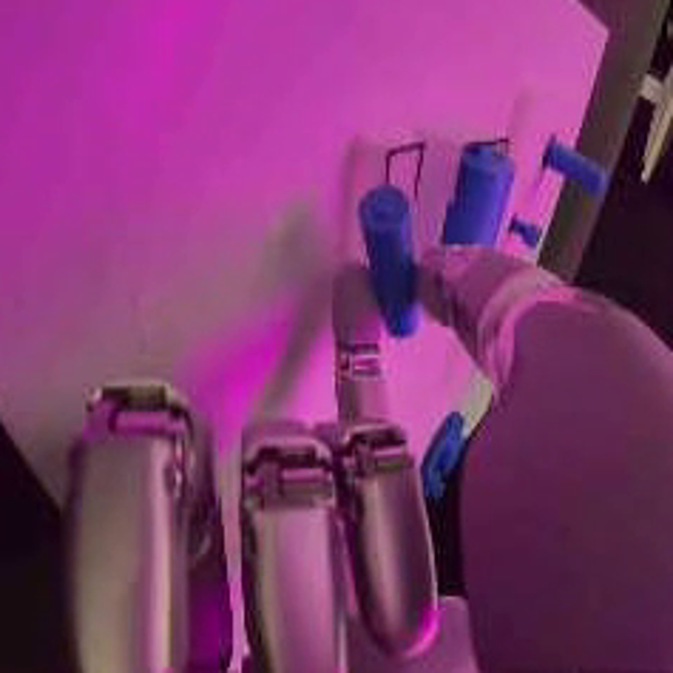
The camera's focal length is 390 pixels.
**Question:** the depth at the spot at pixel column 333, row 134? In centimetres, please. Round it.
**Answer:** 11 centimeters

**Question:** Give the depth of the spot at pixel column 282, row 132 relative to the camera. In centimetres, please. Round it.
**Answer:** 10 centimeters

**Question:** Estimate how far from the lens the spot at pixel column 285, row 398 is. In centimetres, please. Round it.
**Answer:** 15 centimeters

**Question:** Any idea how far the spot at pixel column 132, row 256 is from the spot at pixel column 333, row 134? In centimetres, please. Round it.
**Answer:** 6 centimeters

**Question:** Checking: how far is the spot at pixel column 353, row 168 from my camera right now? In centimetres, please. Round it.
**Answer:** 12 centimeters

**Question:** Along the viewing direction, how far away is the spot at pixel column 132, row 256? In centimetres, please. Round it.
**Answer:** 9 centimeters

